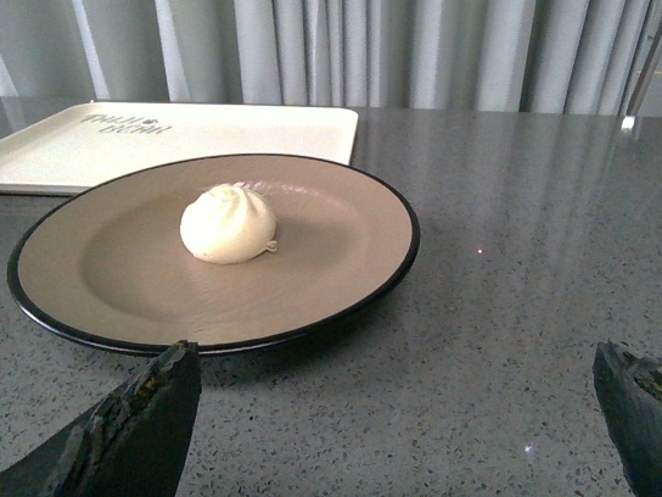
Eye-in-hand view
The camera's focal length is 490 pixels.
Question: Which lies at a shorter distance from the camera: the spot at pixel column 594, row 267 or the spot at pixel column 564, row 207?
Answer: spot at pixel column 594, row 267

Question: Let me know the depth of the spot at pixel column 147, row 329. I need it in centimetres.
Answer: 21.2

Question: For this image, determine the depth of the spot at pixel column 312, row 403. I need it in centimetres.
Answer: 22.8

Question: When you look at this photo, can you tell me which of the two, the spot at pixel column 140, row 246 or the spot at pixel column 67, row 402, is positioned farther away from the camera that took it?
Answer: spot at pixel column 140, row 246

